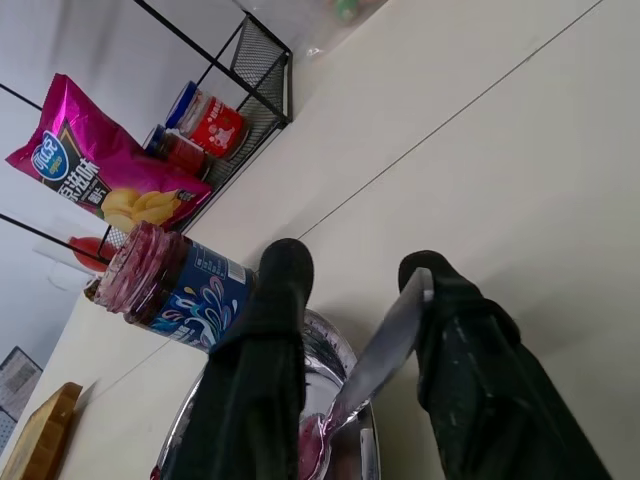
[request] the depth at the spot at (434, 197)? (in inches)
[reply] 6.8 in
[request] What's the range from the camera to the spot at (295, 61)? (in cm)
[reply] 47.3 cm
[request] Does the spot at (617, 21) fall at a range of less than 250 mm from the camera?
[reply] yes
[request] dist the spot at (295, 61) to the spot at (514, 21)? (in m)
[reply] 0.327 m
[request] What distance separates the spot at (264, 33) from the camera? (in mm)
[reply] 486 mm
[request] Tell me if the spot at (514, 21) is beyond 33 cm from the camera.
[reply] no
